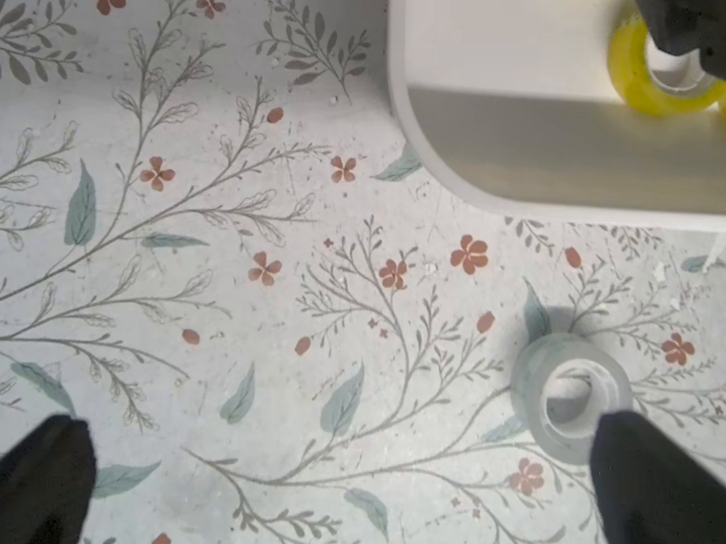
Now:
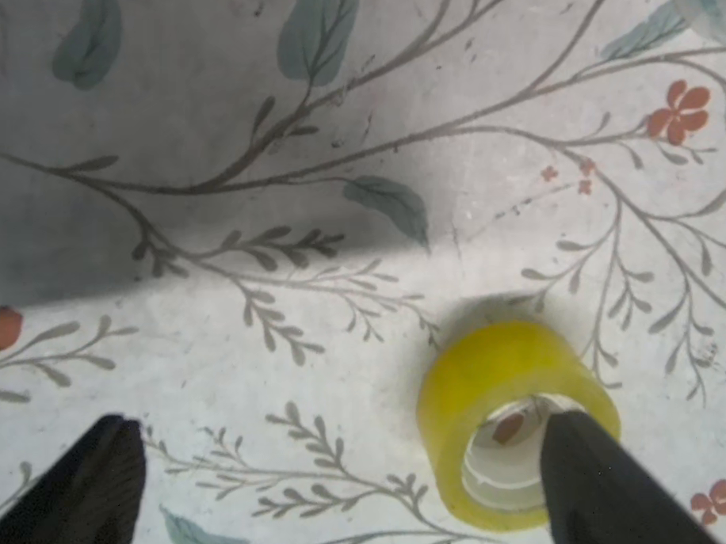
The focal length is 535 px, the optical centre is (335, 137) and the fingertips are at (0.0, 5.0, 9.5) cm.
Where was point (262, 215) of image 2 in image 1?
[301, 502]
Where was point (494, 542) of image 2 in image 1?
out of view
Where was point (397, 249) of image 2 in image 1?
[370, 535]
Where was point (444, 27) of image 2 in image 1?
[399, 415]
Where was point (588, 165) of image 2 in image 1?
[477, 500]
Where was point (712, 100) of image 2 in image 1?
[545, 471]
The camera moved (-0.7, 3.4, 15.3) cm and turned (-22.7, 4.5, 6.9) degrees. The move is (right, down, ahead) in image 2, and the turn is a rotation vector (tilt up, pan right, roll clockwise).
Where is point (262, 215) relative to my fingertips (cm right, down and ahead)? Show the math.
In image 1: (301, 502)
Lens distortion: small, but non-square pixels can throw off triangulation
Estimated depth ≈ 12.1 cm
Right of the camera = (x - centre x) · depth / focal length = (262 - 335) · 12.1 / 535 = -1.7 cm
Down from the camera = (y - centre y) · depth / focal length = (215 - 137) · 12.1 / 535 = 1.8 cm
Offset = (right, down, depth) - fingertips = (-1.7, 1.8, 12.1) - (0.0, 5.0, 9.5) = (-1.7, -3.2, 2.6) cm
Between the fingers? no
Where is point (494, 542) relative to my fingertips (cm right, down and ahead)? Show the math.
In image 1: out of view, so can't triangulate
Estimated depth ≈ 16.5 cm
Right of the camera ≈ 4.9 cm
Down from the camera ≈ 11.7 cm
Offset = (right, down, depth) - fingertips = (4.9, 11.7, 16.5) - (0.0, 5.0, 9.5) = (4.9, 6.7, 7.0) cm
Between the fingers? no
